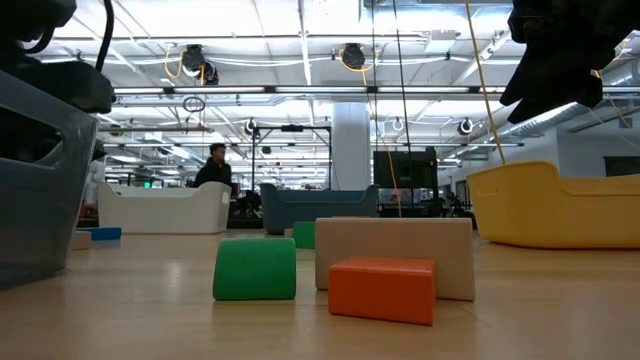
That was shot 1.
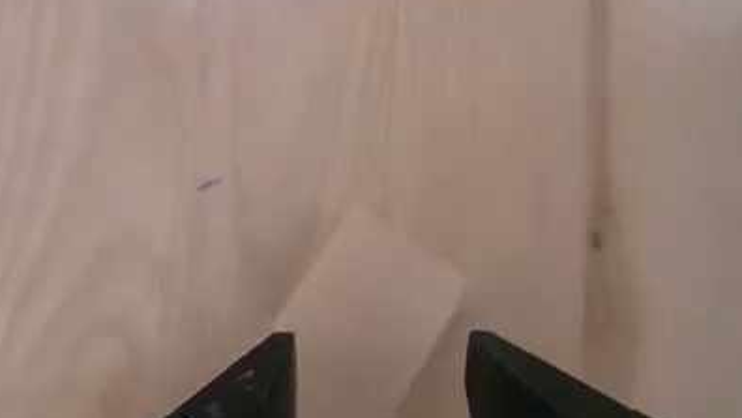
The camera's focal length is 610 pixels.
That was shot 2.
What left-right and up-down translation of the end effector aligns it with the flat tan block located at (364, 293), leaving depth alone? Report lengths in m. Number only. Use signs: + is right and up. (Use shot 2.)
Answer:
-0.001, +0.004
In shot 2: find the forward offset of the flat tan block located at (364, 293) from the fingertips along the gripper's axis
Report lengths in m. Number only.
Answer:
0.024
